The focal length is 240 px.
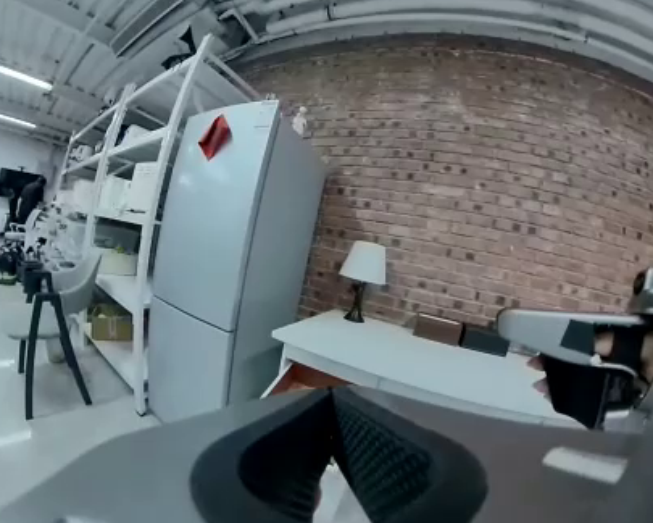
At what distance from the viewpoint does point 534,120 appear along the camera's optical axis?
96.3cm

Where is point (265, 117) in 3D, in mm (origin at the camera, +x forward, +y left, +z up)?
(788, 219, 515)

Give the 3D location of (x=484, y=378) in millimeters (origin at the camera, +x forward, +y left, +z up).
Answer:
(654, -511, -377)

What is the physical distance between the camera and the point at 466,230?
42.62 inches

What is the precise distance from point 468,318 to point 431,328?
229 mm

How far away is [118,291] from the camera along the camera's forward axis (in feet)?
3.512

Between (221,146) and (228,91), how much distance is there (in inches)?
29.73

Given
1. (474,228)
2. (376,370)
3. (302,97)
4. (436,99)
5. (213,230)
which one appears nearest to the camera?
(376,370)

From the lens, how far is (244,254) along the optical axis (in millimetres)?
803

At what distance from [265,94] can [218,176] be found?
121.3cm

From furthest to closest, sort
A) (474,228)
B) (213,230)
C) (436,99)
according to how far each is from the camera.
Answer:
(436,99) → (474,228) → (213,230)

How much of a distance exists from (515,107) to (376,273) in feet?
3.986

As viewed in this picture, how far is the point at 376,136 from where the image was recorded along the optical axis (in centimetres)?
128.0

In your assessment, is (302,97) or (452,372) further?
(302,97)

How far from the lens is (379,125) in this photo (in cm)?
127.8

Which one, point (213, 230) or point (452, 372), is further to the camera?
point (213, 230)

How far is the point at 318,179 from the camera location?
4.015ft

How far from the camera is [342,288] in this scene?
4.253 ft

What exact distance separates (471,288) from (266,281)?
94.4 centimetres

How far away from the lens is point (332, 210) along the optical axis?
1.346 meters

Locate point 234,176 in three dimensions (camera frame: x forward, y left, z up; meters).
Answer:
(0.817, 0.327, 0.302)

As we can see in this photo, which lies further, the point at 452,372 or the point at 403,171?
the point at 403,171

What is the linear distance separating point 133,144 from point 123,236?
862 millimetres
